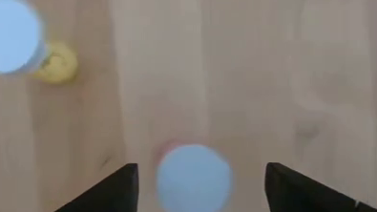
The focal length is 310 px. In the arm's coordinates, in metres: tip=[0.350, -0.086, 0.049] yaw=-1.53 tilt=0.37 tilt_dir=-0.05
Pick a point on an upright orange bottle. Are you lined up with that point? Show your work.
Upright orange bottle: at (1, 32)
Where the gripper would land: (201, 174)
Gap right in the image ≈ -0.066 m
Gap up in the image ≈ 0.048 m
Image right, in the arm's axes = (cos(yaw), sin(yaw)) = (cos(-1.53), sin(-1.53)) = (0.041, -0.999)
Image up, in the arm's axes = (-sin(yaw), cos(yaw)) = (0.999, 0.041)
Move = gap right · image right + gap up · image up = -0.066 · (0.041, -0.999) + 0.048 · (0.999, 0.041) = (0.045, 0.068) m
Goal = tip + move = (0.350, -0.086) + (0.045, 0.068) = (0.395, -0.018) m
Length of the move = √(0.045² + 0.068²) = 0.082 m
Lined up (within 0.02 m)? 0.082 ≥ 0.02, so no
